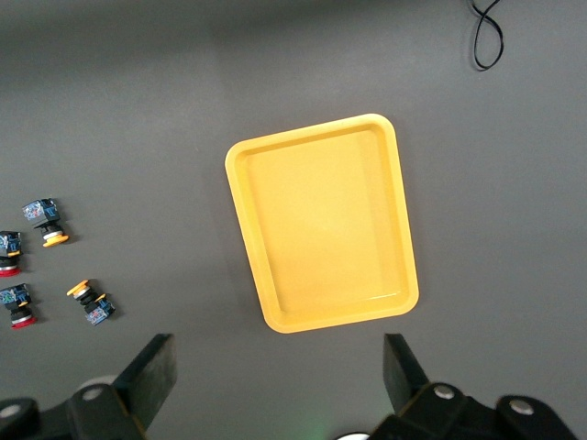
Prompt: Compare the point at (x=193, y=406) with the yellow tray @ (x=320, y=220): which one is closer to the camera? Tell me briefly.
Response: The yellow tray @ (x=320, y=220) is nearer the lens.

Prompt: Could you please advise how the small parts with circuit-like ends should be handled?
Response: Please grip them gently by their sides and avoid pressing on the circuit-like ends.

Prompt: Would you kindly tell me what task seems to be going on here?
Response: It looks as though a robot may be about to gather the small parts and place them in the tray.

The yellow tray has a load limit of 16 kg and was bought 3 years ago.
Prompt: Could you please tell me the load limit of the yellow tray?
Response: The load limit of the yellow tray is 16 kg.

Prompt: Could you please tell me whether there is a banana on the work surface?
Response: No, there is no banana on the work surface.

